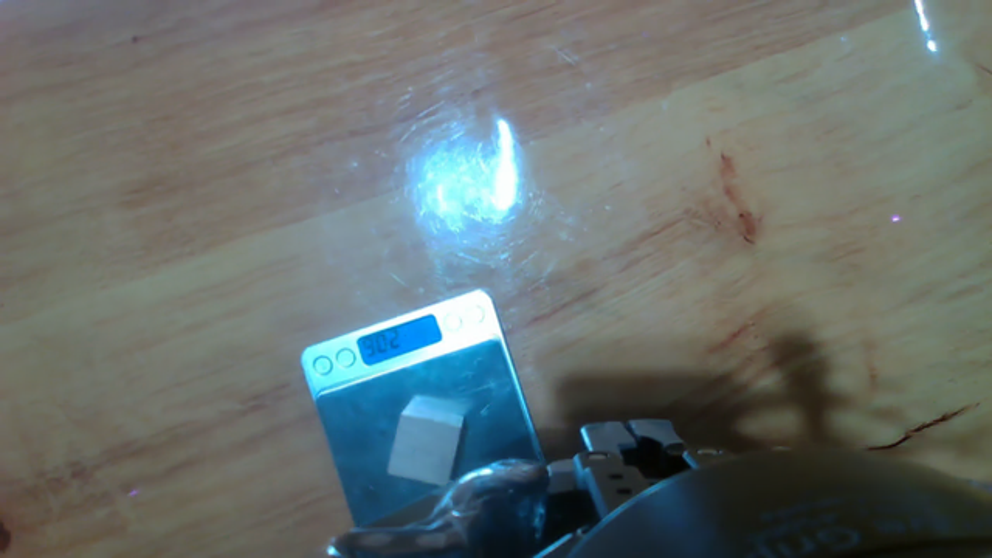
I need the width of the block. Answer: 1.3 in
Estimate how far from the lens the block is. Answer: 14.3 in
